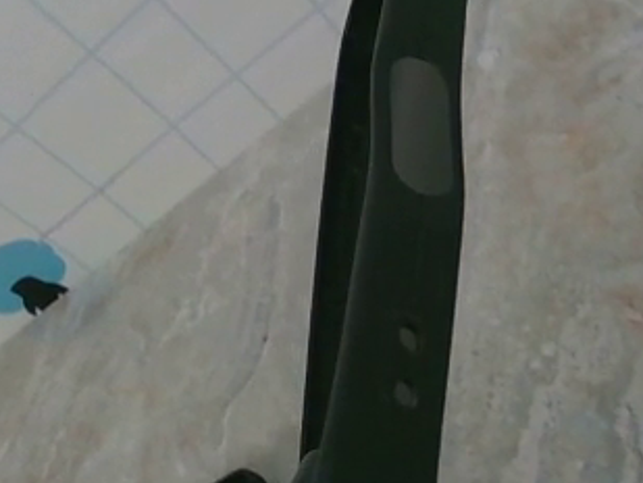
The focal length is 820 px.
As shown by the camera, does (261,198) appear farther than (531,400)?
Yes

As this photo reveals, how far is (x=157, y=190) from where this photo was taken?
1.985 feet

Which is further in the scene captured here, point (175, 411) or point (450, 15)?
point (175, 411)

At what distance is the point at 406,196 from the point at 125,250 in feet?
1.79

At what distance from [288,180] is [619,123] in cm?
21.7

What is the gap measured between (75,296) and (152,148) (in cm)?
12.9

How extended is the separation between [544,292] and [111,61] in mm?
339

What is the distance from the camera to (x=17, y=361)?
2.040 feet

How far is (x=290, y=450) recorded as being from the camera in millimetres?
373

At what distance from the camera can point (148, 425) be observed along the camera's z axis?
1.511 feet

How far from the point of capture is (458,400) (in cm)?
32.7

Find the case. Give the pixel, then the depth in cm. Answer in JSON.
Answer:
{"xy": [400, 173], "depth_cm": 8.0}

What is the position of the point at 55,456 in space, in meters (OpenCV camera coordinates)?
(-0.163, 0.131, 0.509)

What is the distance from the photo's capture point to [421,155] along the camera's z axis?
0.08 m

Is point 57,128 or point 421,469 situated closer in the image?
point 421,469

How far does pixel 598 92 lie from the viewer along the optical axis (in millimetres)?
367

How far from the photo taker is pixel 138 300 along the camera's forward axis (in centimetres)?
54.9

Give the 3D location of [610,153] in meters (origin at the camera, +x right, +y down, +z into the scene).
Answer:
(0.123, -0.038, 0.343)
